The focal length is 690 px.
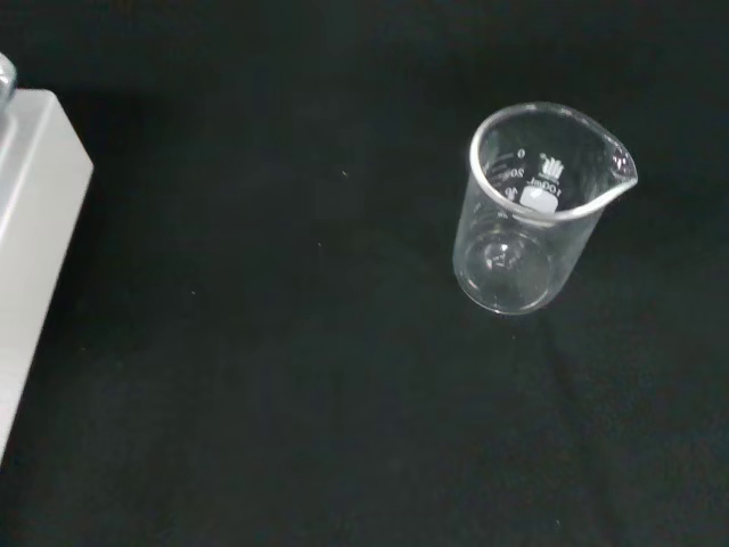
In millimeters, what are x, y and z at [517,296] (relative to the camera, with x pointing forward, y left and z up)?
(293, -63, -9)

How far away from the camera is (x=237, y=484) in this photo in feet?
0.859

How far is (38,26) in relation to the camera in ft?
1.266

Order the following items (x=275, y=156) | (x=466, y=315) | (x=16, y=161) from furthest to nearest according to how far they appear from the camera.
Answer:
(x=275, y=156), (x=466, y=315), (x=16, y=161)

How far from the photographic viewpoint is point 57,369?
0.284m

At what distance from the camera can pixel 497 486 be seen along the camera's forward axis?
0.264 meters

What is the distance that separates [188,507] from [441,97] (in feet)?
0.768

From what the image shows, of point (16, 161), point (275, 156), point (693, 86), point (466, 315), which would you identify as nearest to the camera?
point (16, 161)

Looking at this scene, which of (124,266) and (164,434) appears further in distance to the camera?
(124,266)

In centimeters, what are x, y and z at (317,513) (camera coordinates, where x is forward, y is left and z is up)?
(25.7, 1.9, -8.8)

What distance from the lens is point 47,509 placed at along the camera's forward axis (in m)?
0.256

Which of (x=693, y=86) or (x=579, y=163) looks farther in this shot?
(x=693, y=86)

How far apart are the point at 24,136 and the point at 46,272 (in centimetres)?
5.5

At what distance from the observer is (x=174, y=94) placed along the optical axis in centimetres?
36.3

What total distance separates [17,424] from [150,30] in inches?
8.87

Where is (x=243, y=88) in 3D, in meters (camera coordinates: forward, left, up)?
(0.366, 0.065, 0.098)

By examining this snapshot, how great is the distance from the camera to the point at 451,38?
389mm

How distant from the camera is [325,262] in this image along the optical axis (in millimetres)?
313

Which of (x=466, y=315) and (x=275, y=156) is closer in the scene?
(x=466, y=315)

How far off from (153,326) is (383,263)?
0.337 ft

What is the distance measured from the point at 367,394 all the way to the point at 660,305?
0.134 metres

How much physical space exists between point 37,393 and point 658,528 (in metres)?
0.243

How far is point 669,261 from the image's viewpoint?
1.042ft
